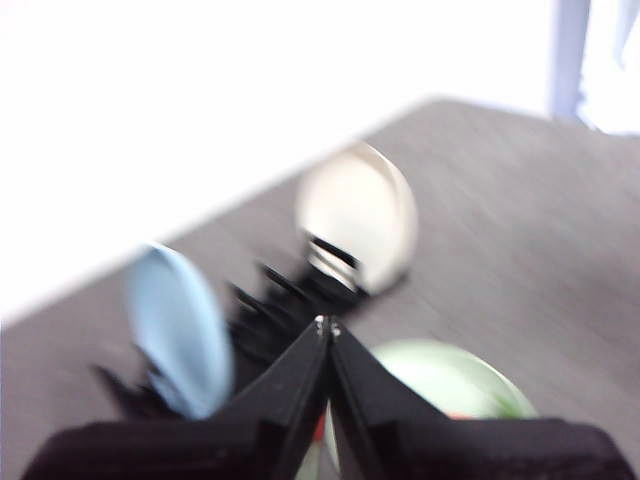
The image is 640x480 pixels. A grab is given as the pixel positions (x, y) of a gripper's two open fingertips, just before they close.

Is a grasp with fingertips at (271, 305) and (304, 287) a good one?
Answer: Yes

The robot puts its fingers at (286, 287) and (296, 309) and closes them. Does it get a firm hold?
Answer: No

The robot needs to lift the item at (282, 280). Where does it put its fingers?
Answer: [[271, 302], [289, 278]]

